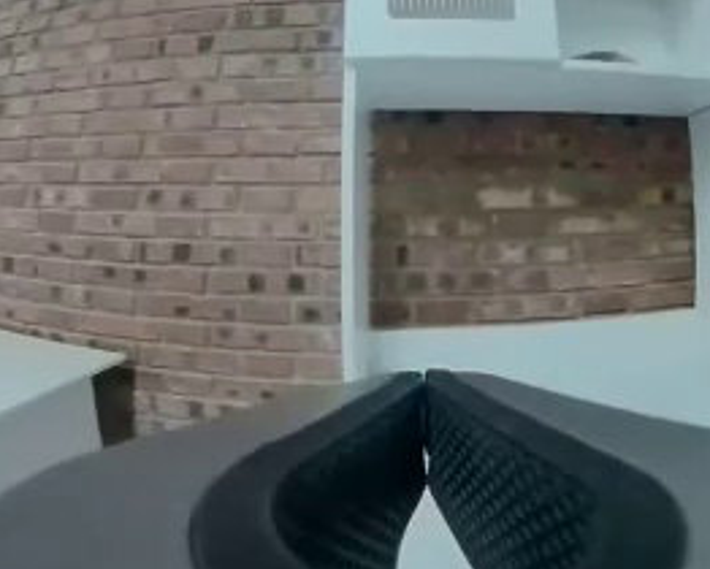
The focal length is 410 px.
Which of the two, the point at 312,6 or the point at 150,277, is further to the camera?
the point at 150,277

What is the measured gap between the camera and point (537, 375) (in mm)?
759

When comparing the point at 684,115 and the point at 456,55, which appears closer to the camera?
the point at 456,55

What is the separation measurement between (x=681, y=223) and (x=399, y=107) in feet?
2.34

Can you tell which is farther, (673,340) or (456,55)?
(673,340)

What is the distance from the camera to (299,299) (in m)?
0.88

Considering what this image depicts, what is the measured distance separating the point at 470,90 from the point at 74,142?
934mm

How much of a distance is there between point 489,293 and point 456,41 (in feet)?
1.74

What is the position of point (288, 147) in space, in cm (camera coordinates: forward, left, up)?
(83.5, 14.7, 28.4)

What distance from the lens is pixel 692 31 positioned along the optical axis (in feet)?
1.79

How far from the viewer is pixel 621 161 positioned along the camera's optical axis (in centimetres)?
75.8

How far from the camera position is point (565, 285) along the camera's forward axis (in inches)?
32.18

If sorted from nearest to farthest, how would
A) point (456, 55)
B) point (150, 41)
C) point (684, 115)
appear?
1. point (456, 55)
2. point (684, 115)
3. point (150, 41)

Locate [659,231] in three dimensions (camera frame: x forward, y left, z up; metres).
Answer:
(0.774, -0.691, 0.091)

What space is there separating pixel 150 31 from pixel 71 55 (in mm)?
242

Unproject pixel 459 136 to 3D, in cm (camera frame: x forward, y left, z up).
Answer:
(79.0, -21.4, 30.5)

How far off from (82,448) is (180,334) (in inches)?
12.40

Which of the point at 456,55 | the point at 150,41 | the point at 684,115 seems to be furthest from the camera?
the point at 150,41

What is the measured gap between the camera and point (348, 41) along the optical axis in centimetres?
48.2

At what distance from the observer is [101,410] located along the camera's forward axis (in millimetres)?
978

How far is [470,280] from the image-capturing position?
0.84 meters

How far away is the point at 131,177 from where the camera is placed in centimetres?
88.4

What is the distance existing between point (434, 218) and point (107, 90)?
83.7 centimetres
